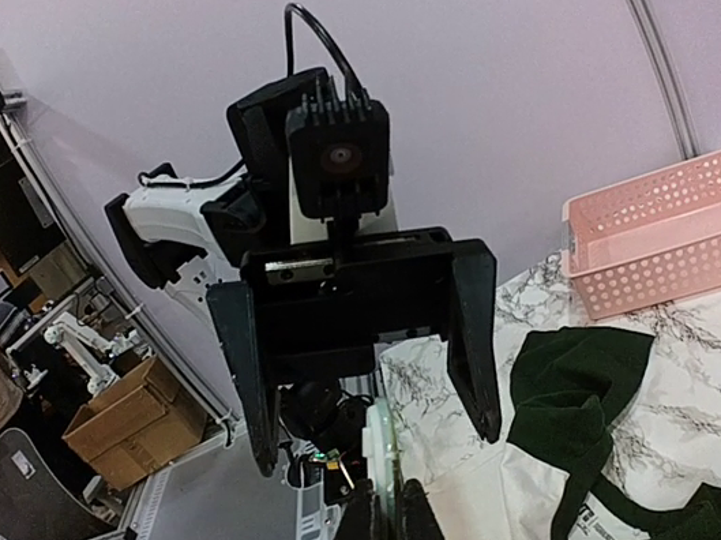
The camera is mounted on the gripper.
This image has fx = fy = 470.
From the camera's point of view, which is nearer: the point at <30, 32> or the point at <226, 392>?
point at <30, 32>
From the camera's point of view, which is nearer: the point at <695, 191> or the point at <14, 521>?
point at <695, 191>
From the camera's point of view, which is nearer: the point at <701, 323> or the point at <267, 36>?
point at <701, 323>
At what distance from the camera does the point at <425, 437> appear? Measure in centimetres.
54.9
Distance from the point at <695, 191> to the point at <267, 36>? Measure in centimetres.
68.1
